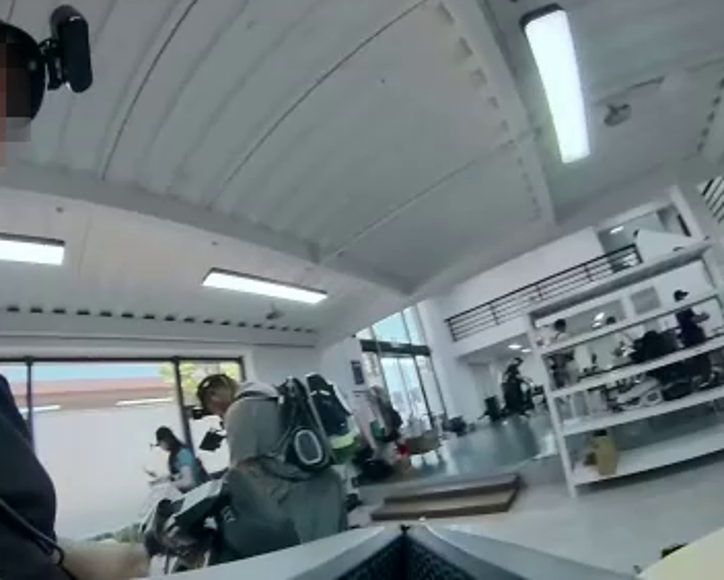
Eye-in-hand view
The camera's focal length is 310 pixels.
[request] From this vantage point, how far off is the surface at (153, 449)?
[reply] 2.90 m.
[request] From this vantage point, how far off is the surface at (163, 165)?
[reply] 1.79 m.
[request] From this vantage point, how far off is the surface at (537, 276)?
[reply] 8.31 m.
